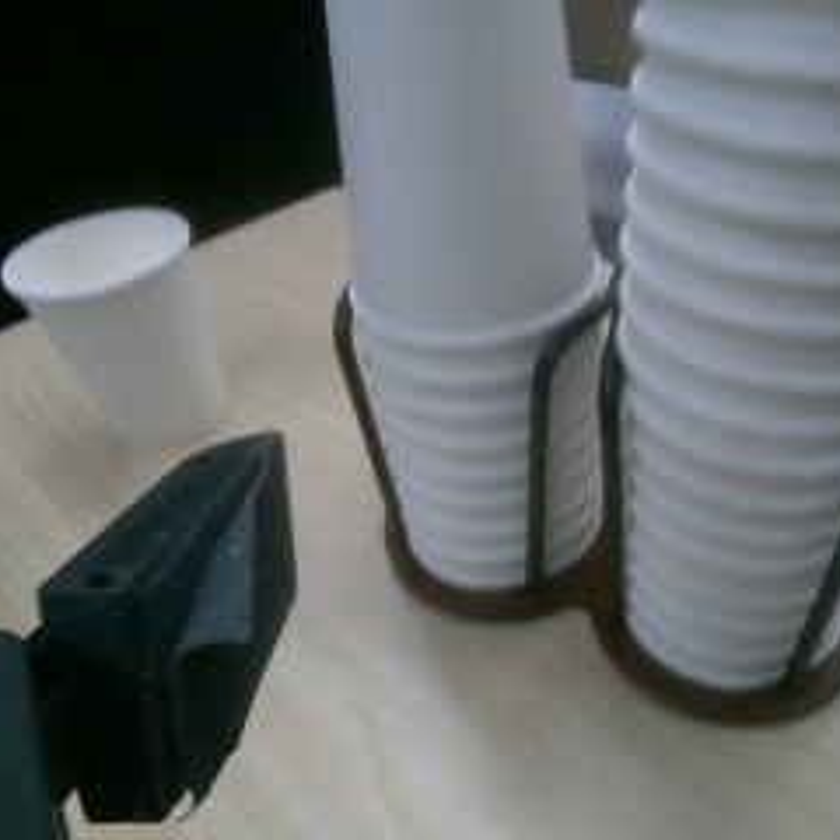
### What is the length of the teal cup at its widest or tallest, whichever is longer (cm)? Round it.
Not in view.

